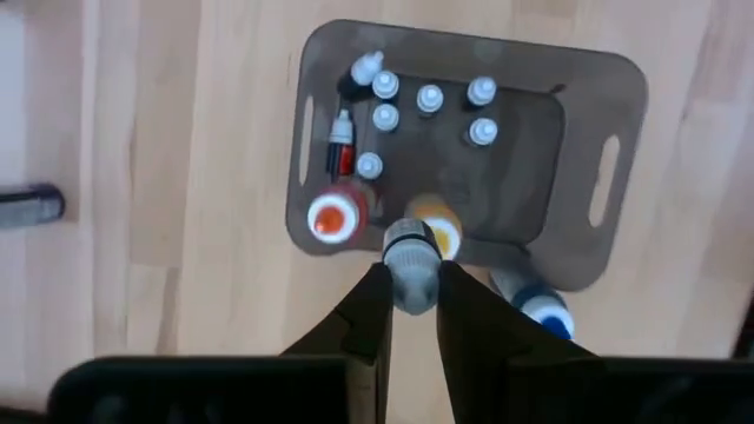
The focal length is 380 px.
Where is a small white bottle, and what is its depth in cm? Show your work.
Pixel: (430, 98)
Opposite edges: (430, 85), (430, 114)
Size in the image = 114 - 85 = 29 px
Real size ~ 1.9 cm
Distance from the camera = focal length * real size / size in the image = 380 * 1.9 / 29 = 24.9 cm
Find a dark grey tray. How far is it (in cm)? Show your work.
Pixel: (514, 184)
Opposite edges: (293, 134), (627, 176)
Size in the image = sqrt((627 - 293)**2 + (176 - 134)**2) = 337 px
Real size ~ 26.7 cm
Distance from the camera = focal length * real size / size in the image = 380 * 26.7 / 337 = 30.1 cm
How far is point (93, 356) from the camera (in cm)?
34.5
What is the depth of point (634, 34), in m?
0.282
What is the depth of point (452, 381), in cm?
8.4
